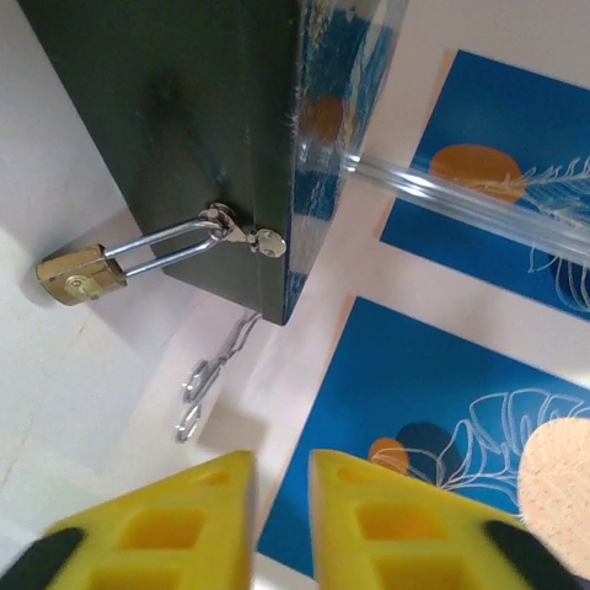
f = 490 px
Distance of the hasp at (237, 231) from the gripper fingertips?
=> Distance from the fingertips to the hasp at (237, 231): 12.2 centimetres.
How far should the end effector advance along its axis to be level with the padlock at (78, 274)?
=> Along the tool axis, the padlock at (78, 274) sits beyond the tool tip by 9.9 centimetres.
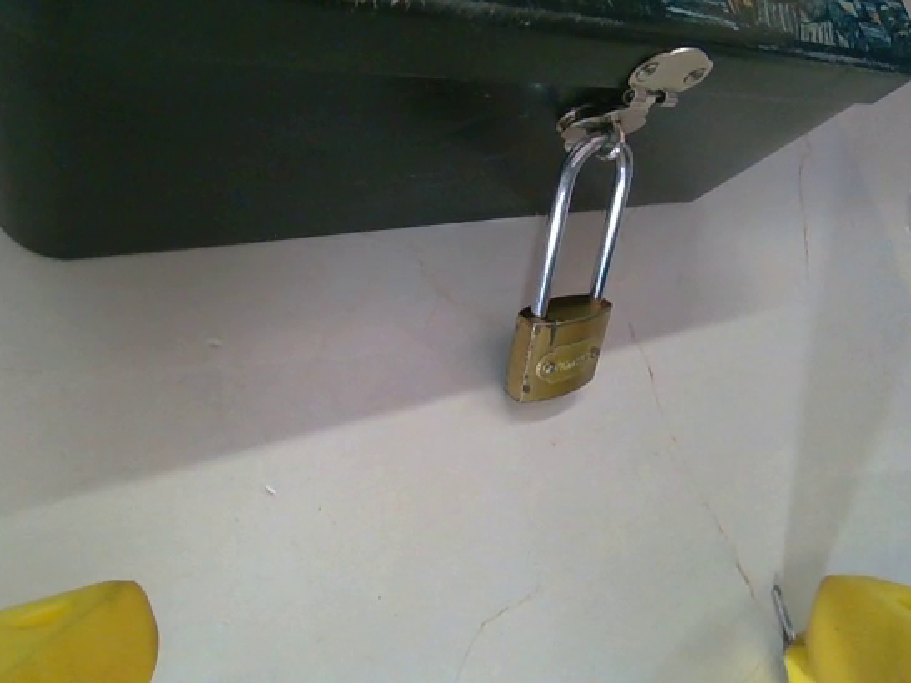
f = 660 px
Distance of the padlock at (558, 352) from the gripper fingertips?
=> Distance from the fingertips to the padlock at (558, 352): 9.5 centimetres.
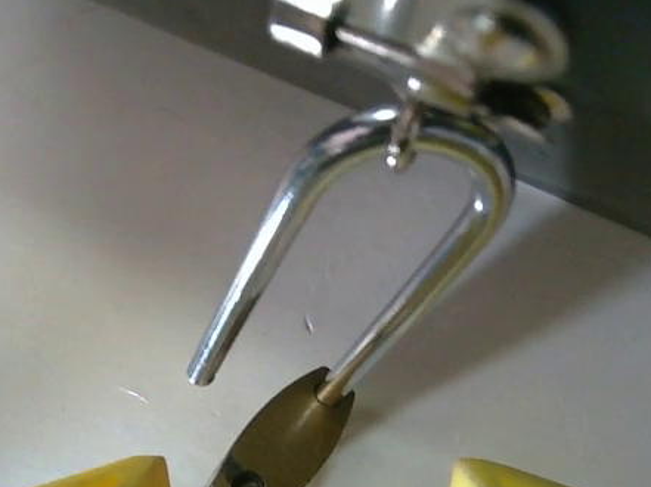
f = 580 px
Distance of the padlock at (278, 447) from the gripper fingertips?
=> Distance from the fingertips to the padlock at (278, 447): 1.3 centimetres.
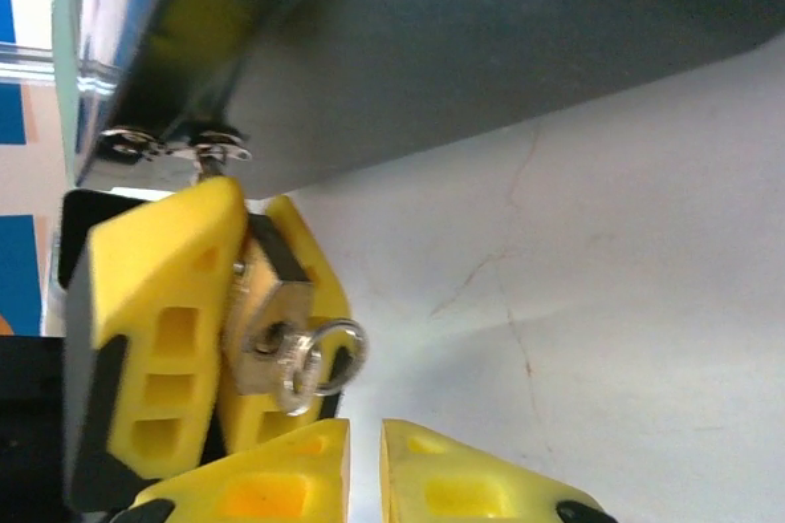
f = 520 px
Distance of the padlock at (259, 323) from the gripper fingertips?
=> Distance from the fingertips to the padlock at (259, 323): 3.0 centimetres.
